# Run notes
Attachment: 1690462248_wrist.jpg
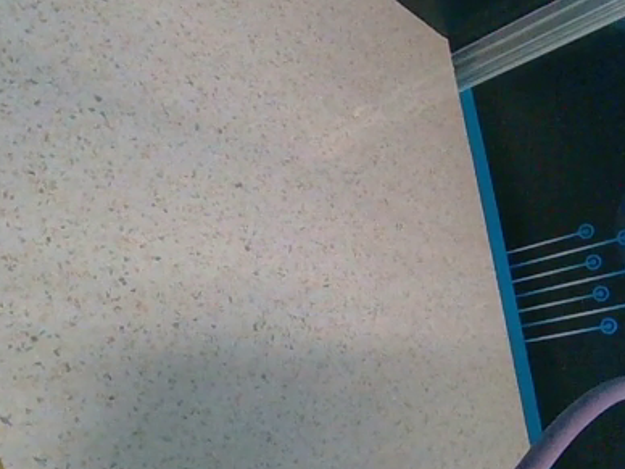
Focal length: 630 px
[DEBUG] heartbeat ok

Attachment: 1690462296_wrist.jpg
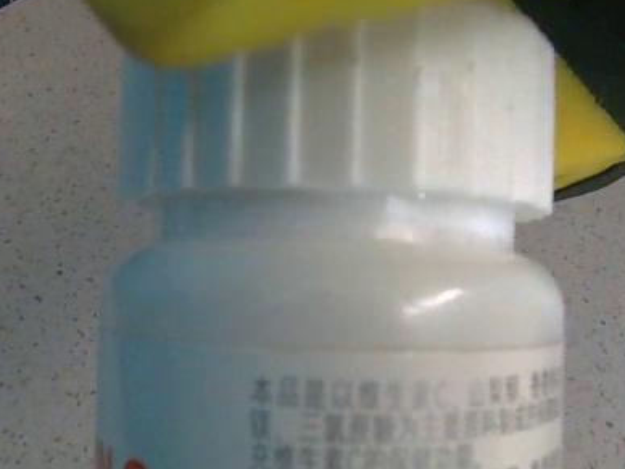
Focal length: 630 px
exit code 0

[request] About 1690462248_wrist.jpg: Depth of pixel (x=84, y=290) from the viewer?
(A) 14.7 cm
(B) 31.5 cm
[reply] (B)
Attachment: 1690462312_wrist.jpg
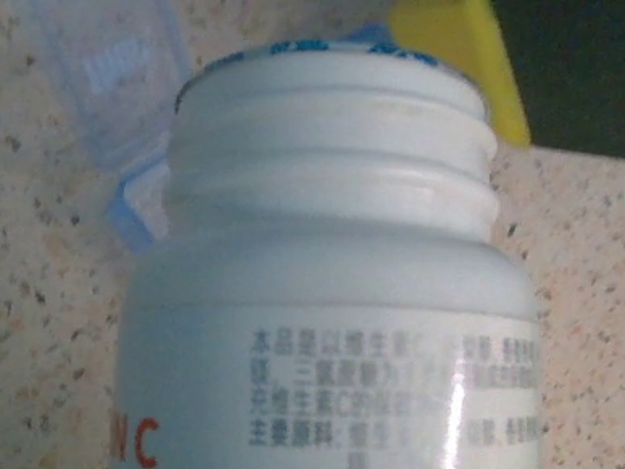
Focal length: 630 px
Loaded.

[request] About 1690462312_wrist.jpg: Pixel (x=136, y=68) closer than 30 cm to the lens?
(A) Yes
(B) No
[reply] (A)
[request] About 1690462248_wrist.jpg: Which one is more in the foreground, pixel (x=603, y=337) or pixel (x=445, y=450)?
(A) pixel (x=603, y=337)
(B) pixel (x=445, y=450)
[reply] (B)
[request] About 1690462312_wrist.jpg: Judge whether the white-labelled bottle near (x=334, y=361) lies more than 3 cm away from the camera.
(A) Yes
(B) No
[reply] (A)
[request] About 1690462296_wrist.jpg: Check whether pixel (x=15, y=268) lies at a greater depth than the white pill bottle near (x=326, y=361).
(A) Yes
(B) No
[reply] (A)
